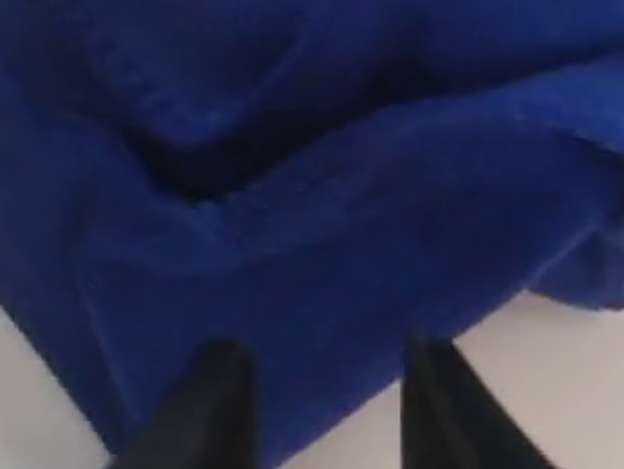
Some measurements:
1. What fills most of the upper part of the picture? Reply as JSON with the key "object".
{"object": "cloth"}
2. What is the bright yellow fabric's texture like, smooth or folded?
It's folded, but dark blue, not yellow.
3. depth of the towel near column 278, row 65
17.9 cm
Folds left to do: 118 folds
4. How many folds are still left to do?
118 folds
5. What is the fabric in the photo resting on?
The fabric is lying on a pale, light-coloured surface.
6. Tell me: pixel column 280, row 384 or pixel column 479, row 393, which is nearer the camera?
pixel column 479, row 393
